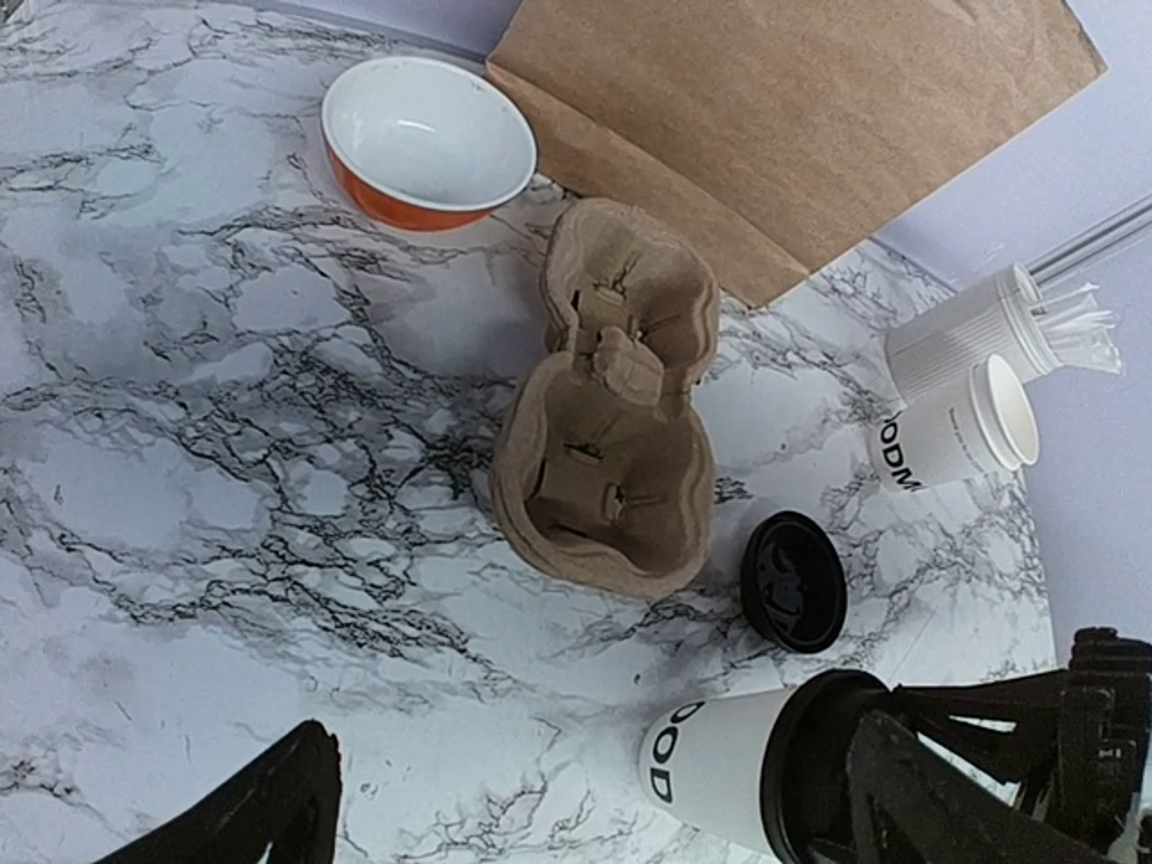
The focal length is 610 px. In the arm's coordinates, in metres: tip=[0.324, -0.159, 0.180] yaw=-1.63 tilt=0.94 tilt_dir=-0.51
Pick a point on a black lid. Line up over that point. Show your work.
Black lid: pixel (794, 593)
Spot straight below the gripper: (386, 703)
Error right in the picture: about 0.249 m
Error up in the picture: about 0.060 m
Picture right, in the arm's axes = (cos(yaw), sin(yaw)) = (cos(-1.63), sin(-1.63)) = (-0.059, -0.998)
Picture up, in the arm's axes = (-sin(yaw), cos(yaw)) = (0.998, -0.059)
Move = error right * picture right + error up * picture up = 0.249 * (-0.059, -0.998) + 0.060 * (0.998, -0.059) = (0.045, -0.252) m
Target = tip + move = (0.324, -0.159) + (0.045, -0.252) = (0.369, -0.411) m
Distance to move = sqrt(0.045^2 + (-0.252)^2) = 0.256 m
Lined up already (within 0.02 m)? 0.256 >= 0.02, so no
